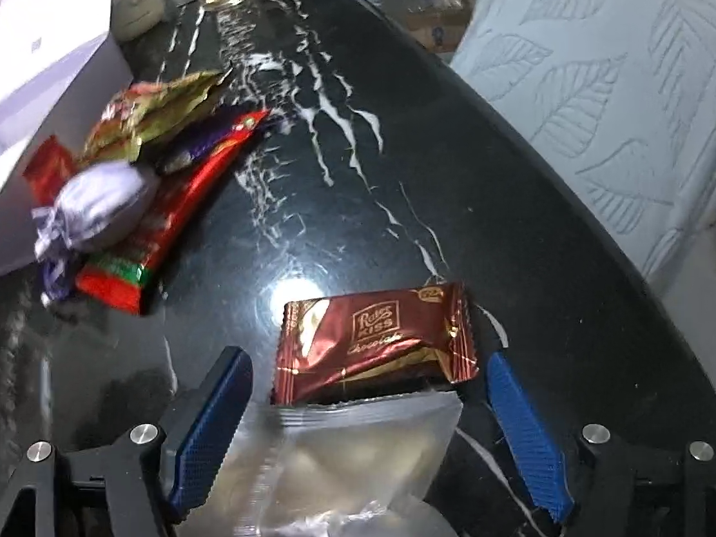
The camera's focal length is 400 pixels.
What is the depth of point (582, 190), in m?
0.367
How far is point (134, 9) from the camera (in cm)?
38.2
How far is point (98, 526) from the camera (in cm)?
10.0
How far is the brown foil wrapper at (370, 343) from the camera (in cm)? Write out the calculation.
Physical size ≈ 6.4 cm
Edge pixels: (278, 356), (471, 331)
Size in pixels = √((471 - 278)² + (356 - 331)²) = 195 px
Depth = focal length · physical size / size in pixels = 400 · 6.4 / 195 = 13.1 cm
